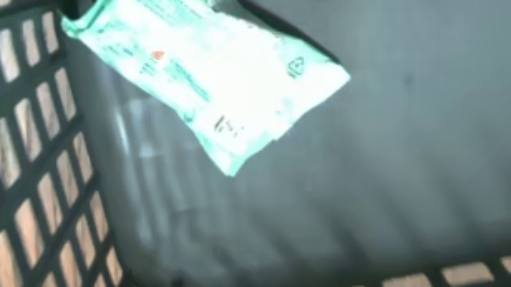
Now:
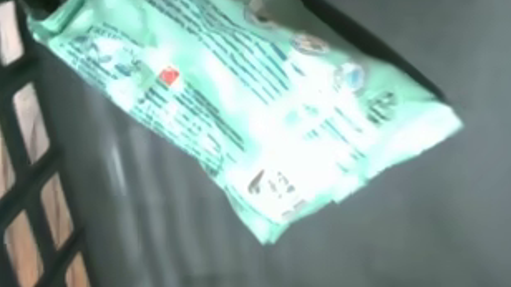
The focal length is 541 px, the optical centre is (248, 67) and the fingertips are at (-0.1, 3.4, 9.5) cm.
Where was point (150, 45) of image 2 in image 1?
[145, 34]
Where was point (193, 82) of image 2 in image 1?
[173, 57]
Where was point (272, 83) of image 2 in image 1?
[226, 55]
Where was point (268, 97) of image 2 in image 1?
[224, 64]
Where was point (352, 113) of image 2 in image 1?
[278, 72]
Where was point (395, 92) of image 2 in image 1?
[304, 56]
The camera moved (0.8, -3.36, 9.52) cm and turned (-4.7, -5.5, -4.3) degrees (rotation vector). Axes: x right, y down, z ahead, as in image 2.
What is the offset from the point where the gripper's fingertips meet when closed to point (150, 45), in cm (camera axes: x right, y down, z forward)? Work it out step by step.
Same point in image 1: (145, 34)
Lens distortion: small
Without the rotation = (145, 34) rotated by (4.7, 5.5, 4.3) degrees = (202, -16)
Disparity in y = -16 − 45 = -61 px
Pixels from centre = -16 − 67 = -83 px
Depth = (focal length × move down − pixels from centre × move ahead) / disparity = (541 × (-3.36) − (-83) × 9.52) / (-61) = (-1817.76 − (-790.16)) / (-61) = -1027.6 / (-61) = 16.8 cm
Right of the camera = (x − centre x) × depth / focal length = (150 − 248) × 16.8 / 541 = -3.0 cm
Down from the camera = (y − centre y) × depth / focal length = (45 − 67) × 16.8 / 541 = -0.7 cm
From the fingertips = (right, down, depth) − fingertips = (-3.0, -0.7, 16.8) − (-0.1, 3.4, 9.5) = (-2.9, -4.1, 7.3) cm
Between the fingers? no
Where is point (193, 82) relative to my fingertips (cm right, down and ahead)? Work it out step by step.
Same point in image 1: (173, 57)
Lens distortion: small
Without the rotation = (173, 57) rotated by (4.7, 5.5, 4.3) degrees = (228, 9)
Disparity in y = 9 − 82 = -73 px
Pixels from centre = 9 − 67 = -58 px
Depth = (focal length × move down − pixels from centre × move ahead) / disparity = (541 × (-3.36) − (-58) × 9.52) / (-73) = (-1817.76 − (-552.16)) / (-73) = -1265.6 / (-73) = 17.3 cm
Right of the camera = (x − centre x) × depth / focal length = (193 − 248) × 17.3 / 541 = -1.8 cm
Down from the camera = (y − centre y) × depth / focal length = (82 − 67) × 17.3 / 541 = 0.5 cm
From the fingertips = (right, down, depth) − fingertips = (-1.8, 0.5, 17.3) − (-0.1, 3.4, 9.5) = (-1.7, -2.9, 7.8) cm
Between the fingers? no
